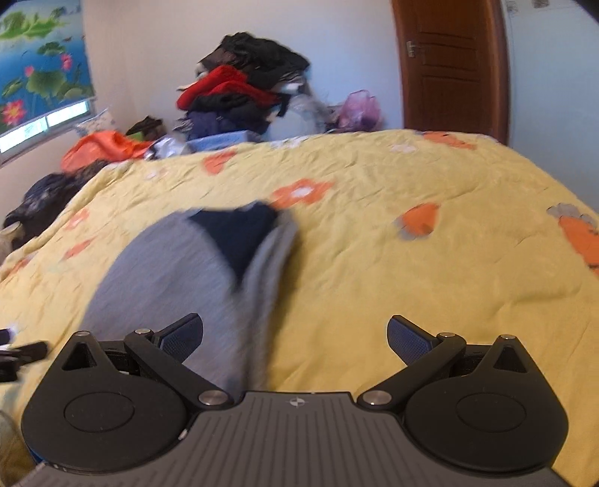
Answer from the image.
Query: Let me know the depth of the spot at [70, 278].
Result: roughly 33.6 cm
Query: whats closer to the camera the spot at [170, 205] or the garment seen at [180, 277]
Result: the garment seen at [180, 277]
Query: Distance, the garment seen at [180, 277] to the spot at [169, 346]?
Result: roughly 16.6 cm
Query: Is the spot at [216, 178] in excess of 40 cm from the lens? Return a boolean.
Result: true
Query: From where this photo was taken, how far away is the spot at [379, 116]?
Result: roughly 191.6 cm
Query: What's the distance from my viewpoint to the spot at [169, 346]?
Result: roughly 9.2 cm
